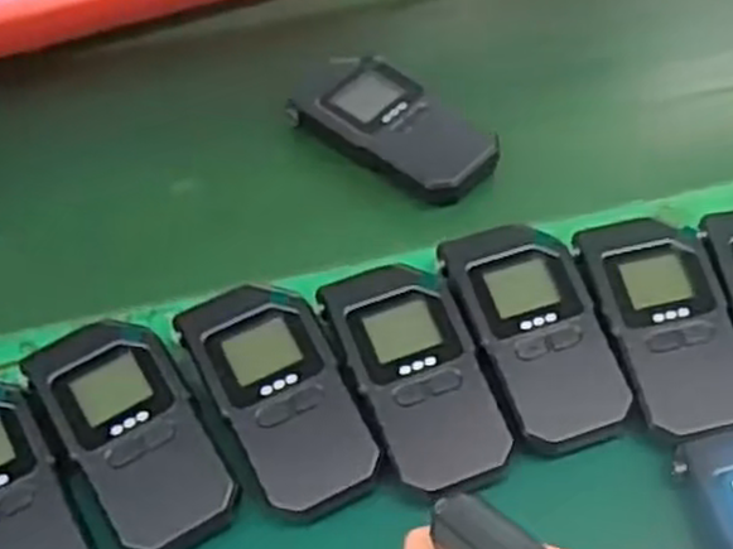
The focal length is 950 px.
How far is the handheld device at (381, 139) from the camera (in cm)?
52.6
